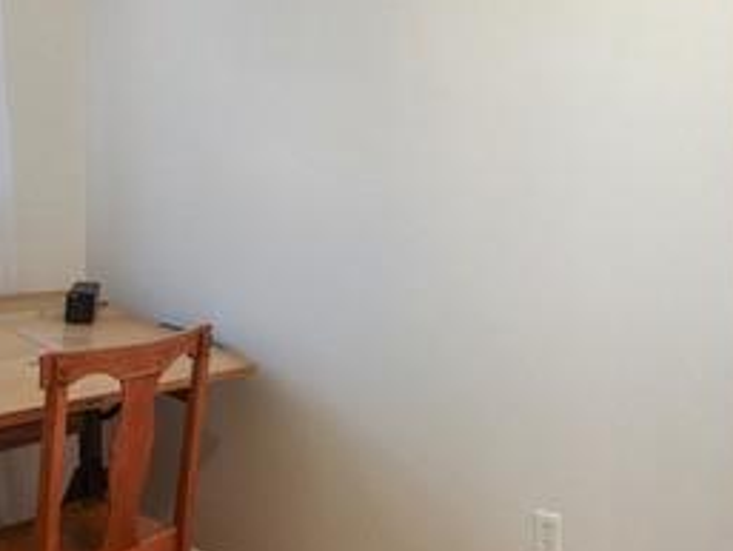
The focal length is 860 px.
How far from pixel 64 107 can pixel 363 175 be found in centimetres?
147

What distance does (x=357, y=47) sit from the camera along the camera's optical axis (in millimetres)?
2439

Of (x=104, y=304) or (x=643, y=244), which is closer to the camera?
(x=643, y=244)

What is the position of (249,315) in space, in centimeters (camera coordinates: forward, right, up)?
(283, -33, -12)

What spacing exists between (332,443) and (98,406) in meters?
0.64

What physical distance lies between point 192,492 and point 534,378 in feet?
2.80

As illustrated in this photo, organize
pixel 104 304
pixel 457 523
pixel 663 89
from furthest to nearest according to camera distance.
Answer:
pixel 104 304, pixel 457 523, pixel 663 89

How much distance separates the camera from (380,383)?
2.46 meters

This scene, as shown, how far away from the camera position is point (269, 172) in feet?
8.95

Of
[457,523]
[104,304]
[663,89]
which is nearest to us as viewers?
[663,89]

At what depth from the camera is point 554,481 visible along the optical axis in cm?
208

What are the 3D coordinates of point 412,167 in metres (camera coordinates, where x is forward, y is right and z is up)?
(2.32, 0.13, 0.29)

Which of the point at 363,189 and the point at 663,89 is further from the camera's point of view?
the point at 363,189

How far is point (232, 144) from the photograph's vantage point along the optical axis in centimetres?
285

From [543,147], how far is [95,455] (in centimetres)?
160

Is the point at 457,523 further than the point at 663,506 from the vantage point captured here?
Yes

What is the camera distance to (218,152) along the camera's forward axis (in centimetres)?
290

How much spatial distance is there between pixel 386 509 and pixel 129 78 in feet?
5.81

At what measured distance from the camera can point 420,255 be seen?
2.32 m

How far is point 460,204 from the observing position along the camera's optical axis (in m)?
2.21

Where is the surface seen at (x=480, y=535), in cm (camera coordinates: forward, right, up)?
(225, 30, -66)

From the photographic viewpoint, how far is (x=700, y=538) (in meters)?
1.82

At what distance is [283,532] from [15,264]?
4.41ft
